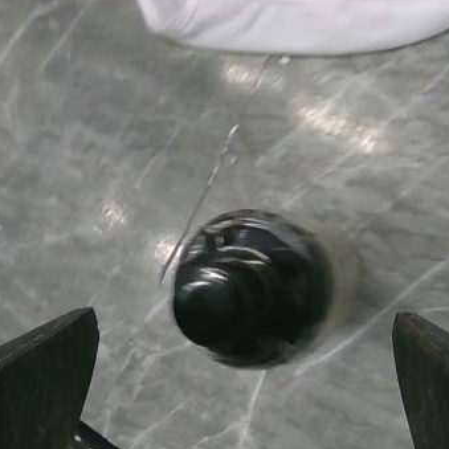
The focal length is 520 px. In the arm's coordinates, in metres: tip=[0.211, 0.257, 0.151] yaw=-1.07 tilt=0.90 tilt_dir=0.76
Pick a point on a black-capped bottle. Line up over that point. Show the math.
Black-capped bottle: at (264, 282)
Spot straight below the gripper: (247, 322)
Offset right in the picture ~ 0.003 m
Offset up in the picture ~ 0.011 m
Picture right, in the arm's axes = (cos(yaw), sin(yaw)) = (cos(-1.07), sin(-1.07)) = (0.480, -0.877)
Picture up, in the arm's axes = (-sin(yaw), cos(yaw)) = (0.877, 0.480)
Move = offset right * picture right + offset up * picture up = 0.003 * (0.480, -0.877) + 0.011 * (0.877, 0.480) = (0.011, 0.003) m
Goal = tip + move = (0.211, 0.257) + (0.011, 0.003) = (0.222, 0.260) m
Distance to move = sqrt(0.011**2 + 0.003**2) = 0.011 m
Lined up to begin with (within 0.02 m)? 0.011 < 0.02, so yes
